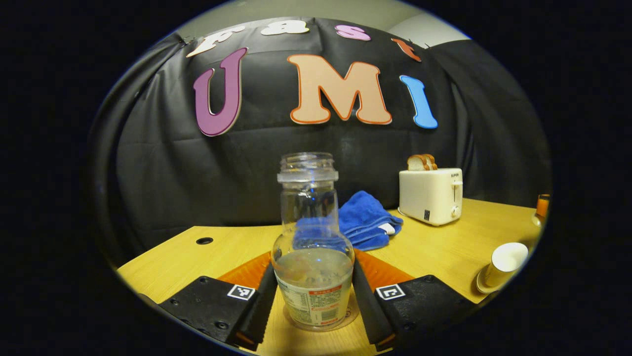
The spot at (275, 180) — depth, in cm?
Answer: 44.4 cm, roughly.
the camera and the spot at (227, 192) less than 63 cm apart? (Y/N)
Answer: Y
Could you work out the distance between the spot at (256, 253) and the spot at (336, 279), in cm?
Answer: Estimated: 28.1 cm.
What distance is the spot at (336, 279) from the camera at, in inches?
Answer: Around 3.4 in.
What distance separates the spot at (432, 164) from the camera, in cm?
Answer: It's about 37.4 cm away.
